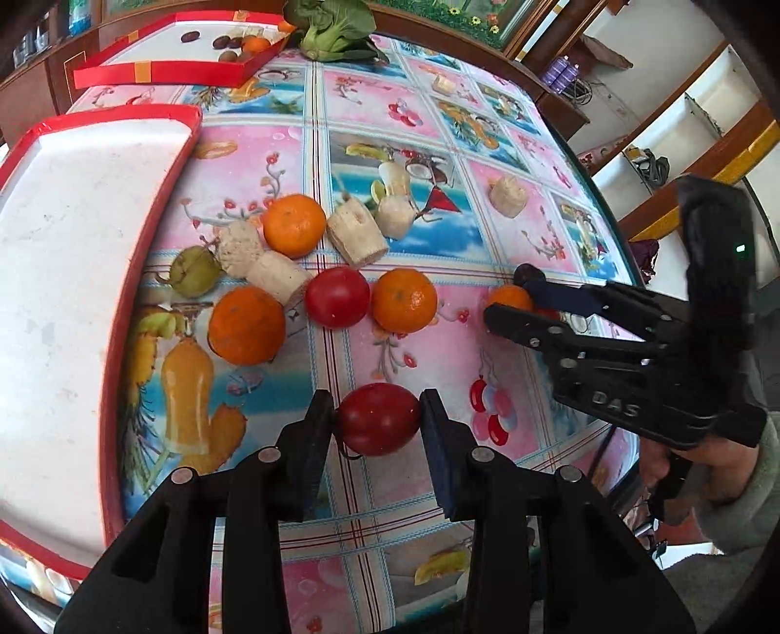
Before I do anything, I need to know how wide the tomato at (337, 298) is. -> Around 1.3 inches.
